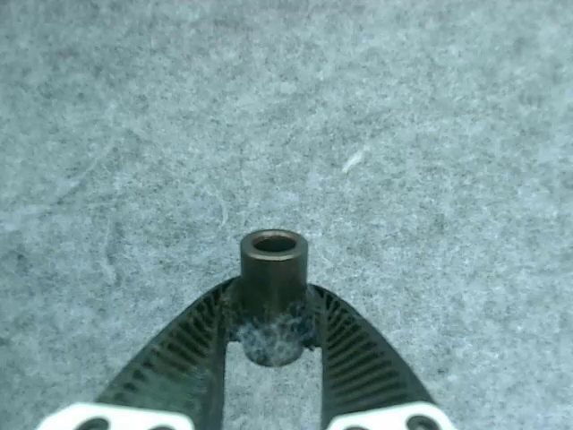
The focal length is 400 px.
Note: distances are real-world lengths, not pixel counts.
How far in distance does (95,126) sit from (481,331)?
0.172m

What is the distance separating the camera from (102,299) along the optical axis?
16.2 centimetres

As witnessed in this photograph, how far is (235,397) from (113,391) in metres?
0.088

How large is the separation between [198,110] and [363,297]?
0.099 meters

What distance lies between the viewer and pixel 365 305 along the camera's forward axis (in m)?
0.157

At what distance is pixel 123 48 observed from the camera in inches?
6.51

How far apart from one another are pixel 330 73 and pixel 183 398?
12.7 cm

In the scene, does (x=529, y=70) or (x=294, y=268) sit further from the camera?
(x=529, y=70)

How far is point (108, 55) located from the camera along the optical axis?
0.543 ft

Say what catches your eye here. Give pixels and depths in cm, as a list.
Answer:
- dark sleeve (275, 263): 10.0 cm

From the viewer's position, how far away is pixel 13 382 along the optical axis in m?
0.163

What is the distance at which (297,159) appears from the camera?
6.29 inches

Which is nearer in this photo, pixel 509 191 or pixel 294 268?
pixel 294 268

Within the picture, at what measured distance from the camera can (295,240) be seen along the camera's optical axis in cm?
10.9

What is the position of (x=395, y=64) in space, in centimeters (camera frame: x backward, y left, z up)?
(-15.9, -3.9, 5.9)

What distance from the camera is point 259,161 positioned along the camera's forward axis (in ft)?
0.527

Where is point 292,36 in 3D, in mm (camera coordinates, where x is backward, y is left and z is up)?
(-162, 2, 71)

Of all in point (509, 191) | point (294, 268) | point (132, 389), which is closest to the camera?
point (132, 389)
